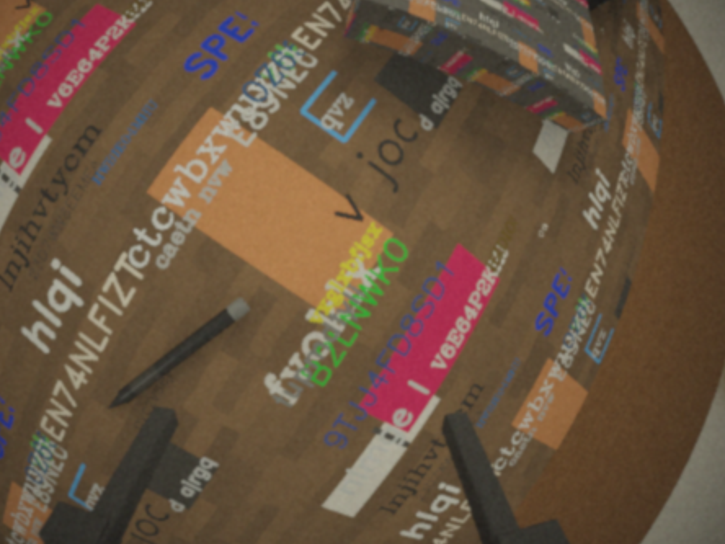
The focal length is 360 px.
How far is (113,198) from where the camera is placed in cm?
16.2

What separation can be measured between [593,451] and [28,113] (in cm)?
235.9

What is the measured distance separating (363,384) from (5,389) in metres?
0.24

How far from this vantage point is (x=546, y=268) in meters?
0.26

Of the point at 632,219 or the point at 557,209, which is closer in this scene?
the point at 557,209

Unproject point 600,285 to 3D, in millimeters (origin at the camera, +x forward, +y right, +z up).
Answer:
(280, 219, -14)

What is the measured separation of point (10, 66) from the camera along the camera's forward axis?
126mm

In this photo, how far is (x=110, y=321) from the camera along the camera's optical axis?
0.537 feet

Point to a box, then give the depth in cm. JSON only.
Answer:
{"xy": [475, 8], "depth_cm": 18.2}

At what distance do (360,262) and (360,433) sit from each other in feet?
0.36

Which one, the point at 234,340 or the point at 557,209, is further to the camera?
the point at 557,209

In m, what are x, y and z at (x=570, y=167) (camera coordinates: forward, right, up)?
(0.264, 0.181, 0.087)

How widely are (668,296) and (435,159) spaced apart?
8.229ft

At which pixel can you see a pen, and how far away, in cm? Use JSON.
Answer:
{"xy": [182, 352], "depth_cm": 16.9}

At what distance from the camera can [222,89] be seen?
0.18m

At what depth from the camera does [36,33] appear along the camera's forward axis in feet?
0.43

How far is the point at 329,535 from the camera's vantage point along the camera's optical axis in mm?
209

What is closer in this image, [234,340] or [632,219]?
[234,340]

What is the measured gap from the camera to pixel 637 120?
12.15 inches
